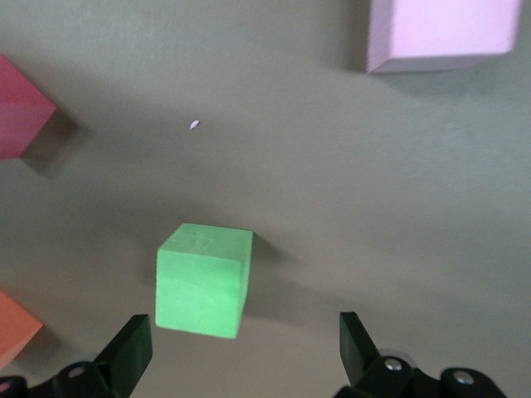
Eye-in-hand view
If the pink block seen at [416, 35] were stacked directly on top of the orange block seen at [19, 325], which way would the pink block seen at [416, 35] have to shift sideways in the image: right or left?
Left.
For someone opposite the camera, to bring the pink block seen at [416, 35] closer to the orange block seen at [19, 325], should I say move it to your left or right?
Right.
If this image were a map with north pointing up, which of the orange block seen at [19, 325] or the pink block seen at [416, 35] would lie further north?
The pink block.
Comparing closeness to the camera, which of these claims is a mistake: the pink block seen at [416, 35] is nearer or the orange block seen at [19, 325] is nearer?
The orange block is nearer.
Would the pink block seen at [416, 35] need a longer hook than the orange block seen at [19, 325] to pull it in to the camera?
No.
